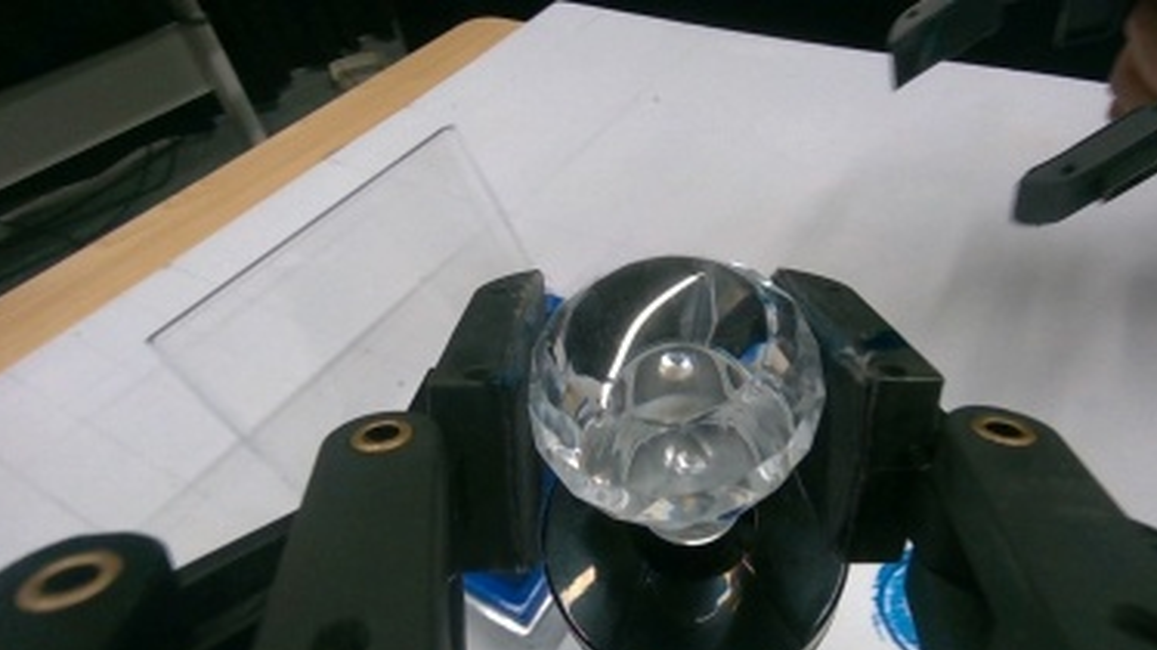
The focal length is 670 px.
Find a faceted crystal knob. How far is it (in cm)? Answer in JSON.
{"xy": [675, 385], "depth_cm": 9.2}
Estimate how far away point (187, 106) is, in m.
1.736
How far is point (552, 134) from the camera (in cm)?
44.1
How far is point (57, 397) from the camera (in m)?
0.307
